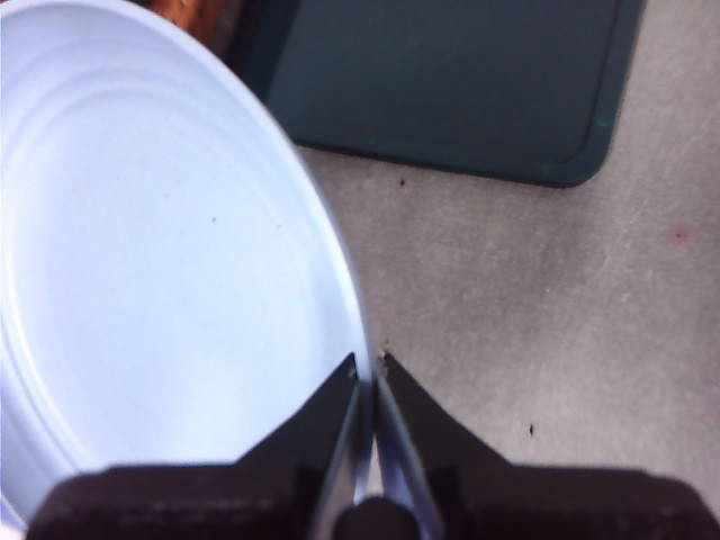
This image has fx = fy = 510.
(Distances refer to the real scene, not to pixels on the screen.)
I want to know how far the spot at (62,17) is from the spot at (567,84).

about 26.4 centimeters

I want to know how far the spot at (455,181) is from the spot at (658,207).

about 11.4 centimeters

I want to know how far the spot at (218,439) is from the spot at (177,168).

about 9.1 centimeters

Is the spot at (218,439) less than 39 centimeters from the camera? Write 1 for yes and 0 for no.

1

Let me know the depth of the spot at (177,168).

about 15.3 centimeters

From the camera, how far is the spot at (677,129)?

about 28.7 centimeters

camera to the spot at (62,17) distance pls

about 14.1 centimeters

